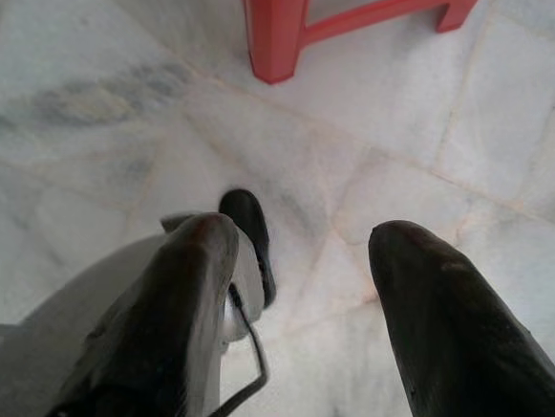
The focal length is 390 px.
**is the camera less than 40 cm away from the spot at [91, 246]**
No

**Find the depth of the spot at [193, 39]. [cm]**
About 60.8 cm

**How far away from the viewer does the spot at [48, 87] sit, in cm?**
About 62.5 cm

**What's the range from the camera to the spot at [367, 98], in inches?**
About 24.0 in

